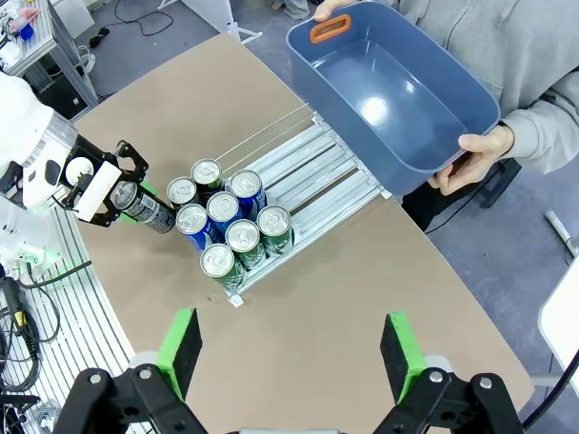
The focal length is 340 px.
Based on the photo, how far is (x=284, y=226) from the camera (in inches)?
20.21

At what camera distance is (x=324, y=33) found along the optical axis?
1.640ft

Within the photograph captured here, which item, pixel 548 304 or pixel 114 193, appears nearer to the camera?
pixel 114 193

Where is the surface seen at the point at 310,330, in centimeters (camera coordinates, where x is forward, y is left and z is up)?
(58.9, -3.9, -20.3)

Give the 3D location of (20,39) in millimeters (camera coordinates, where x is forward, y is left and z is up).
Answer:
(1197, 1386, 932)

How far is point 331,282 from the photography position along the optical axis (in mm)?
620

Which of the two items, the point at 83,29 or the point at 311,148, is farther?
the point at 83,29

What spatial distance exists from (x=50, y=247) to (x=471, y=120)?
102.6cm

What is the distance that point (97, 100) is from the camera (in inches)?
68.88

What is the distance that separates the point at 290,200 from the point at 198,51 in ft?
1.742

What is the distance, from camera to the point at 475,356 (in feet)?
1.813

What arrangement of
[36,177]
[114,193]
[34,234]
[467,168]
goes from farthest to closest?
[34,234] → [114,193] → [467,168] → [36,177]

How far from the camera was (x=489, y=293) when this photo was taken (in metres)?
1.456

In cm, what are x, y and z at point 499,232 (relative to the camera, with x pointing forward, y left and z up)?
(155.6, -109.5, -7.7)

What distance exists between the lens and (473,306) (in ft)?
1.931

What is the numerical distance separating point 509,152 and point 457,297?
12.00 inches

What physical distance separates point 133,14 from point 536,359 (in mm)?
3616

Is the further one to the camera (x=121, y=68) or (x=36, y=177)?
(x=121, y=68)

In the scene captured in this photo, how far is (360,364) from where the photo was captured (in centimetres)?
56.2

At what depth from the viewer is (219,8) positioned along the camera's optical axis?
1739 mm

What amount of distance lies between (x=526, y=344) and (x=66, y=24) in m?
3.803

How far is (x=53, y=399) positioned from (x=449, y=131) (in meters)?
1.068

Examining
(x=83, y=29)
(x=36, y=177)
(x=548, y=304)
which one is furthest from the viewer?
(x=83, y=29)
